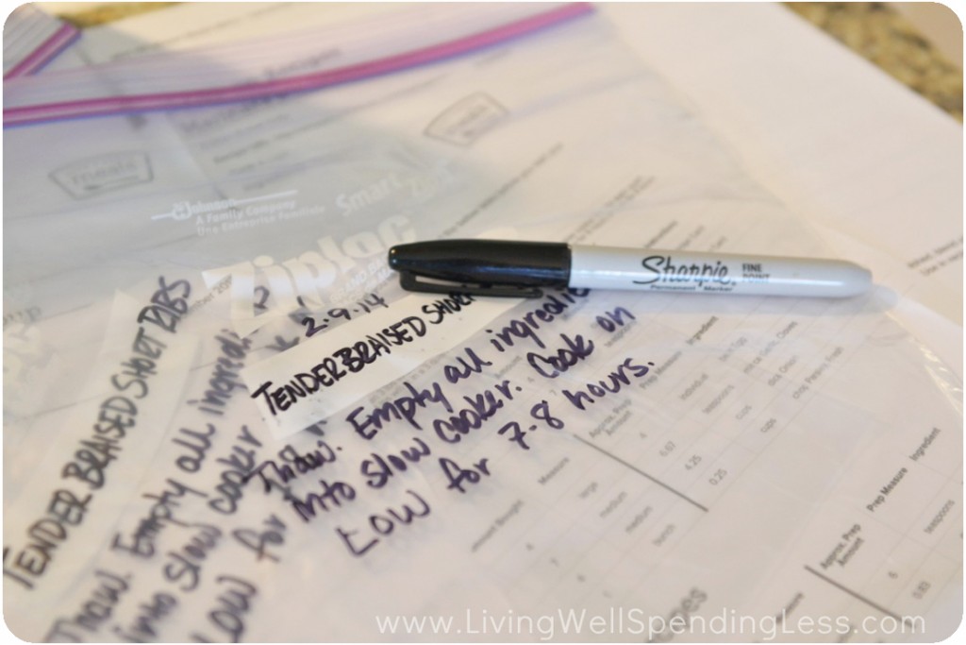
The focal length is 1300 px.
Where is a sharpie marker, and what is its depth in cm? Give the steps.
Position in the image: (613, 271)
Opposite edges: (390, 263), (869, 279)
Size in the image = √((869 − 390)² + (279 − 263)²) = 479 px
Real size ≈ 13.5 cm
Depth = focal length × real size ÷ size in the image = 1300 × 13.5 ÷ 479 = 36.6 cm
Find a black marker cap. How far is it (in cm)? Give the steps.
Position in the image: (482, 265)
Opposite edges: (390, 265), (569, 267)
Size in the image = √((569 − 390)² + (267 − 265)²) = 179 px
Real size ≈ 5.0 cm
Depth = focal length × real size ÷ size in the image = 1300 × 5.0 ÷ 179 = 36.3 cm
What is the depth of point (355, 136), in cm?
40.4
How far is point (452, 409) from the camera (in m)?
0.342
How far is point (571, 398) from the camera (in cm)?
34.6
